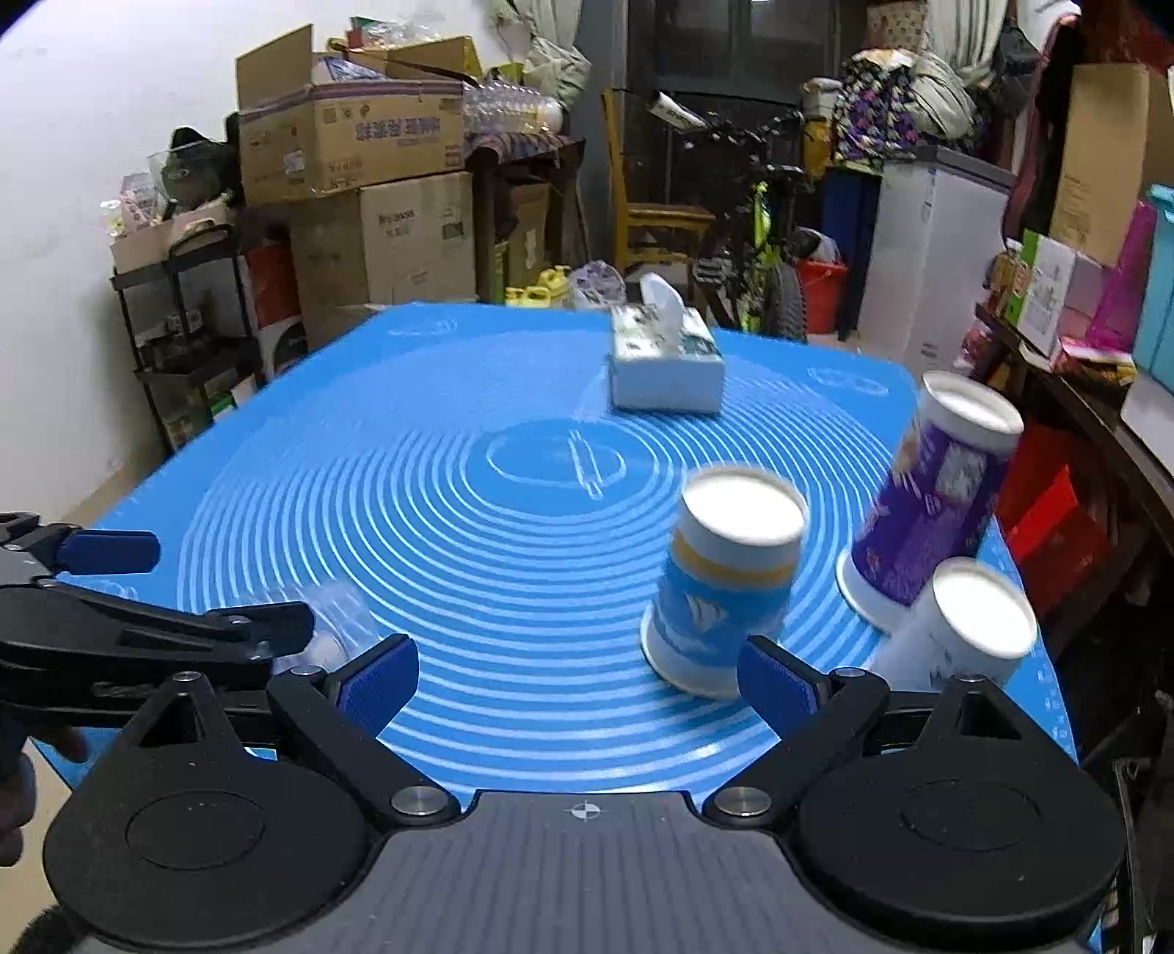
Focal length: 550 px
**Based on this photo, what's the distance between the white-blue cup at pixel [735, 548] and the tissue box at pixel [662, 369], in cm?**
Approximately 26.6 cm.

**If you measured the white-blue cup at pixel [735, 548] with a tape, what would you get along its longest side, in cm?**
Approximately 10.4 cm.

**3 cm of clearance, enough for the white-blue cup at pixel [735, 548]?**
No.

**What's the actual width across the tissue box at pixel [662, 369], in cm?**
Approximately 9.2 cm.

**Tell me the distance from the viewpoint to the white cup at pixel [968, 624]. Give it in cm.**
Approximately 16.4 cm.

